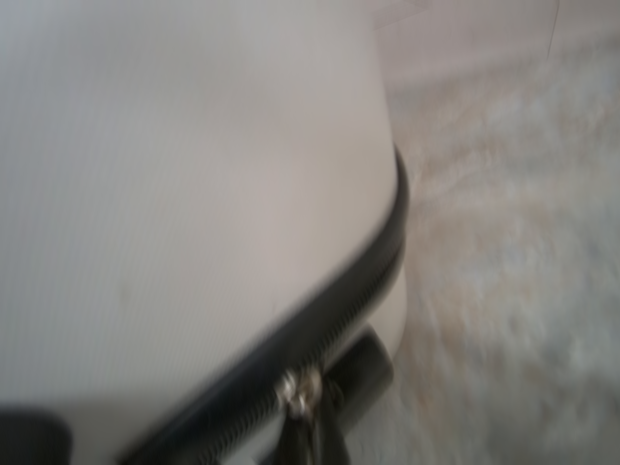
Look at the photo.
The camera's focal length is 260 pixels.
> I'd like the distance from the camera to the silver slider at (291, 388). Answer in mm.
77 millimetres
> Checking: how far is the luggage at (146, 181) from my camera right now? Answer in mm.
48 millimetres
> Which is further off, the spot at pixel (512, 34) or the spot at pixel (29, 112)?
the spot at pixel (512, 34)
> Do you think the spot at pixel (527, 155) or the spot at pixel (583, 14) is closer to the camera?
the spot at pixel (527, 155)
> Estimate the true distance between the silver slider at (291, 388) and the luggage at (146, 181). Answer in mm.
66 millimetres
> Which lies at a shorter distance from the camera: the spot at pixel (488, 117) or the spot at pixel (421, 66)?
the spot at pixel (488, 117)
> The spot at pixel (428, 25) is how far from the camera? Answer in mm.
365 millimetres
